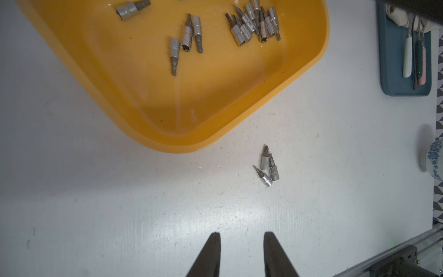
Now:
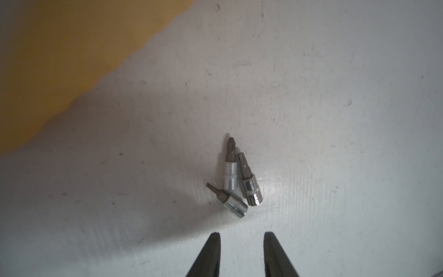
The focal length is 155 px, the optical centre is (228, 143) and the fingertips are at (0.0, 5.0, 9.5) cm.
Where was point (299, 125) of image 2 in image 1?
[295, 144]
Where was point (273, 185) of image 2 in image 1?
[283, 172]
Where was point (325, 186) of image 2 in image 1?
[308, 178]
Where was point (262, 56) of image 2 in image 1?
[280, 111]
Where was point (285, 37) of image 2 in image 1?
[289, 104]
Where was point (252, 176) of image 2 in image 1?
[274, 165]
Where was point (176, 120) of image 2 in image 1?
[244, 135]
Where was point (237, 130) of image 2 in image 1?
[268, 142]
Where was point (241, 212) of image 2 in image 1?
[268, 184]
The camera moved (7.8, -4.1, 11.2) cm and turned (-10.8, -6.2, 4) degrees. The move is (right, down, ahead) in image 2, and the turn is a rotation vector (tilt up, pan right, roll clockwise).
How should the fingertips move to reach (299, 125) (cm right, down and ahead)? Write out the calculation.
Same point in image 1: (295, 144)
Lens distortion: small
Without the rotation = (295, 144) rotated by (10.8, 6.2, -4) degrees = (316, 108)
Disparity in x = 316 - 299 = 17 px
Pixels from centre = 316 - 228 = 88 px
Depth = (focal length · move right - pixels from centre · move ahead) / disparity = (155 · 7.8 - 88 · 11.2) / 17 = (1209 - 985.6) / 17 = 223.4 / 17 = 13.1 cm
Right of the camera = (x - centre x) · depth / focal length = (299 - 228) · 13.1 / 155 = 6.0 cm
Down from the camera = (y - centre y) · depth / focal length = (125 - 143) · 13.1 / 155 = -1.5 cm
From the fingertips = (right, down, depth) - fingertips = (6.0, -1.5, 13.1) - (0.0, 5.0, 9.5) = (6.0, -6.5, 3.6) cm
Is that point where the fingertips would close? no
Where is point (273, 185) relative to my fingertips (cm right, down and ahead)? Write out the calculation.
Same point in image 1: (283, 172)
Lens distortion: small
Without the rotation = (283, 172) rotated by (10.8, 6.2, -4) degrees = (303, 138)
Disparity in y = 138 - 185 = -47 px
Pixels from centre = 138 - 143 = -5 px
Depth = (focal length · move down - pixels from centre · move ahead) / disparity = (155 · (-4.1) - (-5) · 11.2) / (-47) = (-635.5 - (-56)) / (-47) = -579.5 / (-47) = 12.3 cm
Right of the camera ≈ 3.5 cm
Down from the camera ≈ 3.1 cm
From the fingertips = (right, down, depth) - fingertips = (3.5, 3.1, 12.3) - (0.0, 5.0, 9.5) = (3.5, -1.9, 2.8) cm
Is that point where the fingertips would close? no
